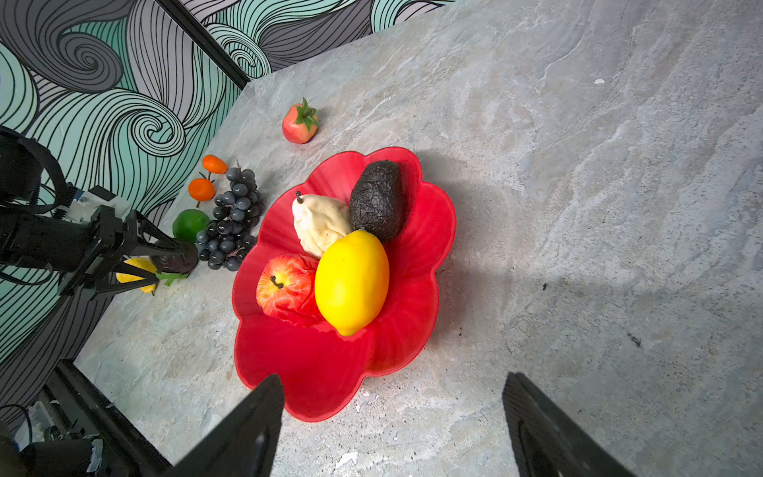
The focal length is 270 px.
**Question:** The red fruit bowl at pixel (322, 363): nearer than 40 centimeters to the end effector's fingertips?
**Answer:** yes

**Question:** How far forward is the big smooth lemon at pixel (353, 265), measured from the fingertips along where the gripper points?
**Answer:** approx. 14 centimeters

**Question:** Along the viewing direction, how far away is the red apple at pixel (287, 279)?
**Answer:** approx. 25 centimeters

**Question:** What left-right shift would put the TCP in line with the big smooth lemon at pixel (353, 265)?
**Answer:** left by 3 centimeters

